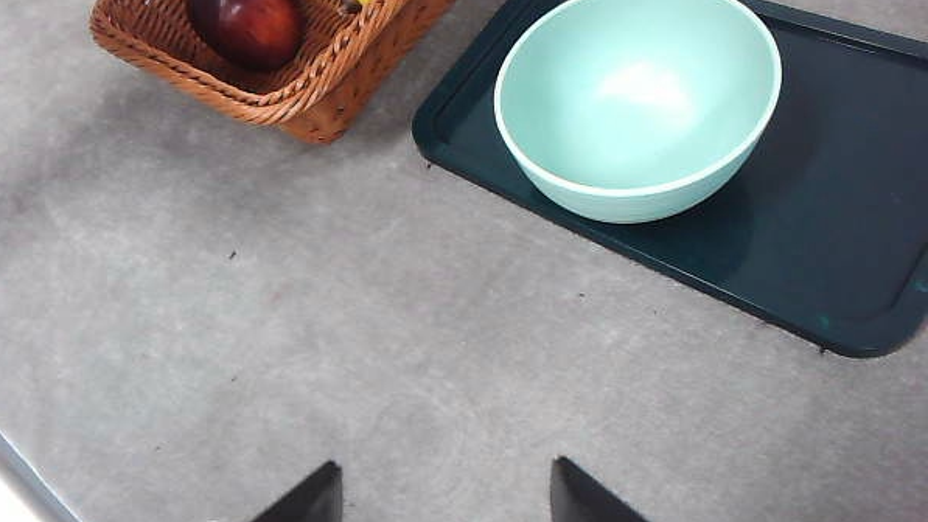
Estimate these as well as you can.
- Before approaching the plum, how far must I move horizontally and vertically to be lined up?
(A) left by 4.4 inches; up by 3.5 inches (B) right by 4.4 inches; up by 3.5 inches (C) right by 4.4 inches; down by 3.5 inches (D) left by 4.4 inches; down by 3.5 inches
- A
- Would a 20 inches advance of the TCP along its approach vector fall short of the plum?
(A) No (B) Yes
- A
